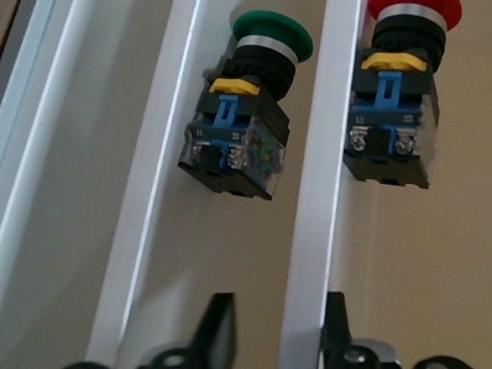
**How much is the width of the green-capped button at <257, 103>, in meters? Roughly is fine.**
approx. 0.04 meters

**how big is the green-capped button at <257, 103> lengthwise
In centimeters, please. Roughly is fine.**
approx. 8 centimeters

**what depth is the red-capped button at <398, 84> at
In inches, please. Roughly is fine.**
approx. 7 inches

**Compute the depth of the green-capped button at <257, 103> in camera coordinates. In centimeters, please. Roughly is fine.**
approx. 19 centimeters

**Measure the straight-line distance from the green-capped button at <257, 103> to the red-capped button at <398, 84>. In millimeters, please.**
approx. 57 millimeters

